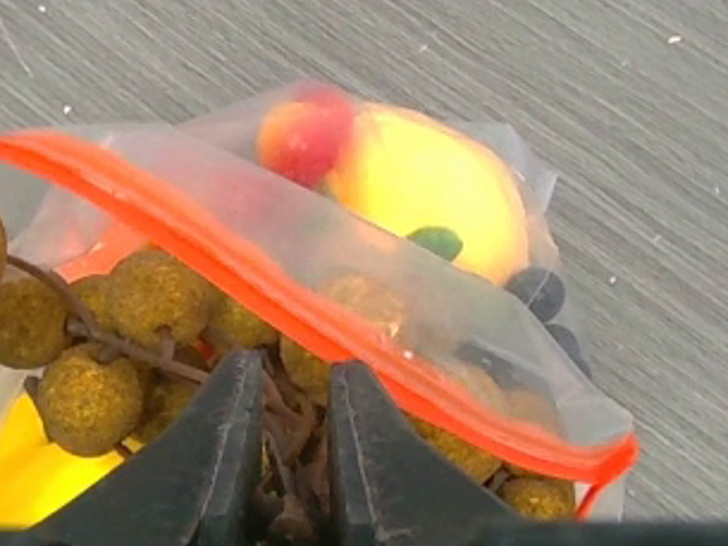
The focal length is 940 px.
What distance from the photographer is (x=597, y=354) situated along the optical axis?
1.183ft

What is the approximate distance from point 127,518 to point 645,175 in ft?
1.14

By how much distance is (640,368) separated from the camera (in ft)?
1.18

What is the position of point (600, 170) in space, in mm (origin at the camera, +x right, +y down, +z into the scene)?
(97, -42, 393)

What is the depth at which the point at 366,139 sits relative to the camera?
304mm

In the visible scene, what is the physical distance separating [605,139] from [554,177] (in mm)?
31

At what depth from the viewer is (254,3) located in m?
0.41

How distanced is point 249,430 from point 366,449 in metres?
0.02

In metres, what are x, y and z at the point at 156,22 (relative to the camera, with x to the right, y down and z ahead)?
(-0.092, -0.111, 0.408)

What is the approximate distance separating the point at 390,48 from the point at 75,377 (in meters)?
0.27

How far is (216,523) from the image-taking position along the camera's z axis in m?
0.08

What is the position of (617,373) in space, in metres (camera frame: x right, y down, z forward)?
(0.095, 0.038, 0.358)

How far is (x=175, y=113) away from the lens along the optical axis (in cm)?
39.0

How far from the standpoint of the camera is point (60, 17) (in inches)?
15.98

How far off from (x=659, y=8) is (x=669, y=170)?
3.32 inches

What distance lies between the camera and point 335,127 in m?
0.30

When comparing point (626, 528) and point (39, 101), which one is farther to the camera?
point (39, 101)

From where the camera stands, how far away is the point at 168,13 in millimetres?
411

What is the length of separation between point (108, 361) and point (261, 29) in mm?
263
